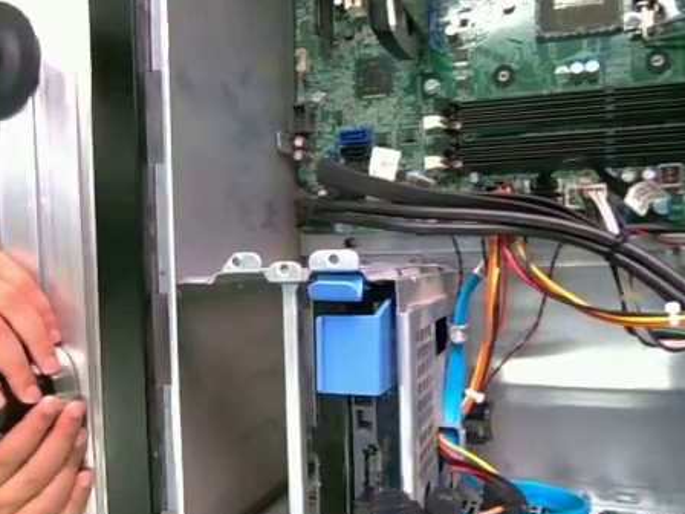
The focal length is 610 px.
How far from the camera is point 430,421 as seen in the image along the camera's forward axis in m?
0.233

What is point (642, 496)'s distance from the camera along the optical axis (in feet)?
1.007

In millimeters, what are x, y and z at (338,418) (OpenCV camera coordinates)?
(-1, 55, 205)

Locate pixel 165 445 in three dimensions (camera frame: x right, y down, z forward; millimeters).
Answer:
(-61, 66, 212)

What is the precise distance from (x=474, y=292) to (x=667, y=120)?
126 mm

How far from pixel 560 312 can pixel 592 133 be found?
0.096 m

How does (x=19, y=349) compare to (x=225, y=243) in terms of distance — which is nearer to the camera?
(x=225, y=243)

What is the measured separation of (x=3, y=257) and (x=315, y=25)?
0.925 feet

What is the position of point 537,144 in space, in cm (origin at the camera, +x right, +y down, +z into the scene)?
(10.0, -5.7, 30.4)

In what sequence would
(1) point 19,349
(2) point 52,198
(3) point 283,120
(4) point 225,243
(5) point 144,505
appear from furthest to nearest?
1. (2) point 52,198
2. (1) point 19,349
3. (3) point 283,120
4. (4) point 225,243
5. (5) point 144,505

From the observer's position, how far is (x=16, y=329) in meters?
0.419

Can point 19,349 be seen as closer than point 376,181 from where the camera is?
No

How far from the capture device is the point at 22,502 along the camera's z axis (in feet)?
1.339

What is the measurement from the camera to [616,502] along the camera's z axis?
311mm

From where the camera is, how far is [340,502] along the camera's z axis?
0.204 meters

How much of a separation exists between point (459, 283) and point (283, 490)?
0.153 meters

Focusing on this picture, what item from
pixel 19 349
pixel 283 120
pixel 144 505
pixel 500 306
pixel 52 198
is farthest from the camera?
pixel 52 198

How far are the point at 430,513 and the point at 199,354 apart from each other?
5.88 inches

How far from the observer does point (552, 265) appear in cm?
32.1

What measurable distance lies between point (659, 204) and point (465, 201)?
0.103 meters

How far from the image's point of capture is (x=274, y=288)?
339 mm

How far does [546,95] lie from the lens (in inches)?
12.04

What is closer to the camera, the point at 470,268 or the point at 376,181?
the point at 376,181
